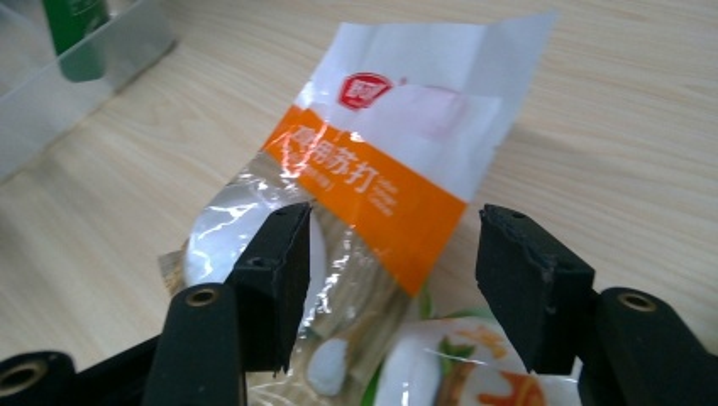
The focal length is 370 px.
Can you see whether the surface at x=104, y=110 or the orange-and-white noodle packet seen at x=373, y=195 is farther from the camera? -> The surface at x=104, y=110.
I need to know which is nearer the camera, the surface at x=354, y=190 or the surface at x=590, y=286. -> The surface at x=590, y=286.
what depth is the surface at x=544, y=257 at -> 7 cm.
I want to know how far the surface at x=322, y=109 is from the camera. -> 21 cm.
